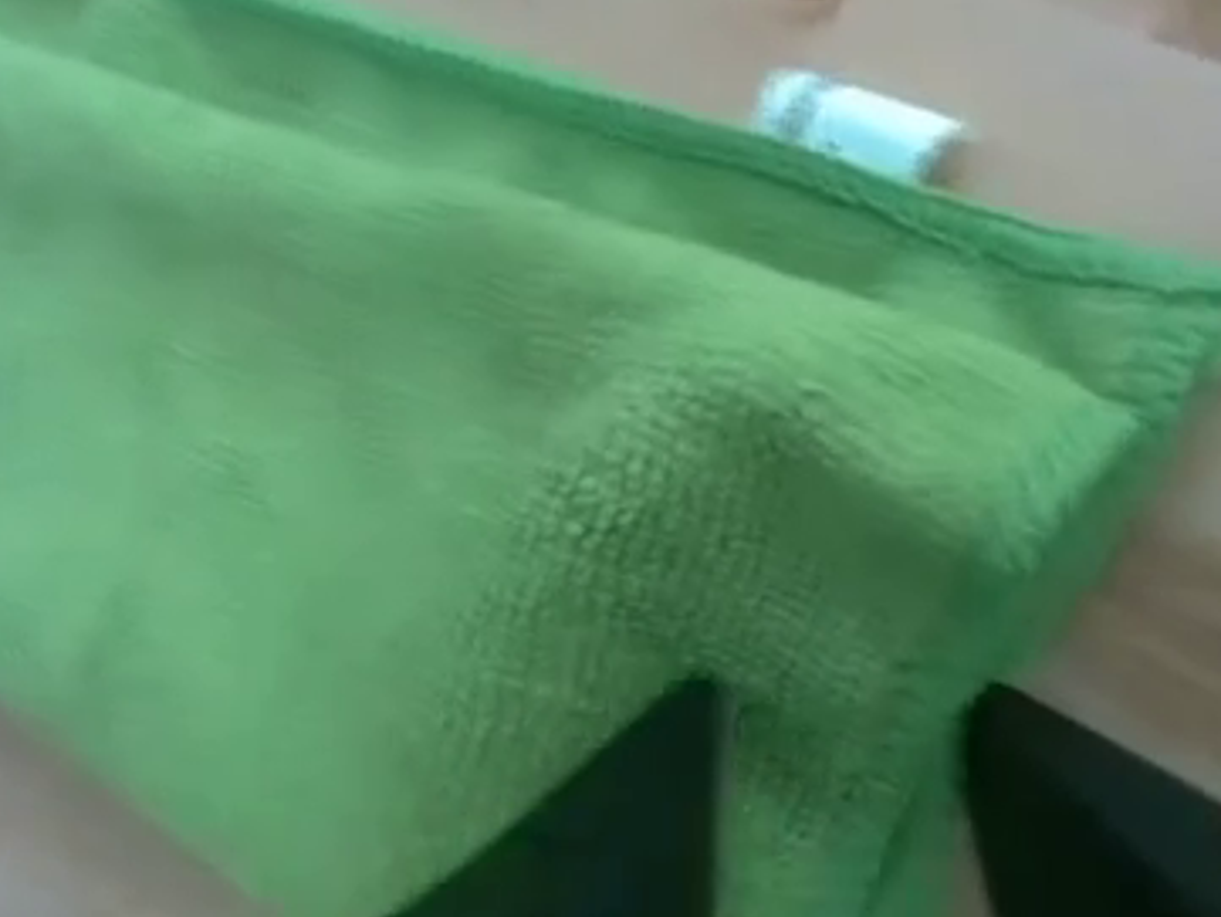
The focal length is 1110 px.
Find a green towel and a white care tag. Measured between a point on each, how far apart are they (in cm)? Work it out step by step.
Green towel: at (407, 404), depth ~ 12.9 cm
White care tag: at (826, 116), depth ~ 12.2 cm
Difference across the image ~ 5.8 cm
Depth difference = 12.9 - 12.2 = 0.7 cm
Total distance = sqrt(difference across the image**2 + depth difference**2) = sqrt(5.8**2 + 0.7**2) = 5.8 cm
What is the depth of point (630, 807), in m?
0.08
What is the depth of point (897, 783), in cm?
10.4
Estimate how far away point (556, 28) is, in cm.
14.3
